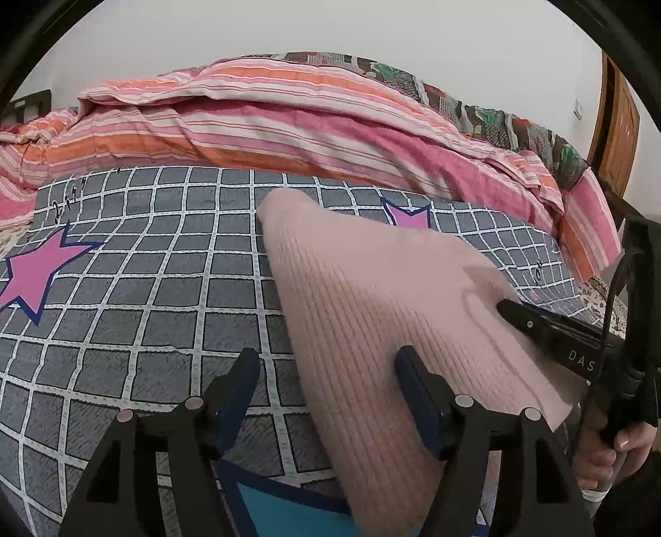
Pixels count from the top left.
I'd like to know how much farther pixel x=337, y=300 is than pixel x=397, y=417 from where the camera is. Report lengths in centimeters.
Depth difference is 4.8 cm.
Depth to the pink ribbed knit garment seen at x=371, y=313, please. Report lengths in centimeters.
I'd estimate 13.3 cm.
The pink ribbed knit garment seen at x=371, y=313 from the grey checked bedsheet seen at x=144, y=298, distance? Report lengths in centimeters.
About 16.0 cm, straight-line.
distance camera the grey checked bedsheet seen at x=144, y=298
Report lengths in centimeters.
Its depth is about 15.3 cm.
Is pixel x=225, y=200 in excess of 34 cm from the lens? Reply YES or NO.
NO
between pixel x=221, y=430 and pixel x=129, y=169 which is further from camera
It's pixel x=129, y=169.
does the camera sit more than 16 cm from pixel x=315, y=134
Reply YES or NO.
YES
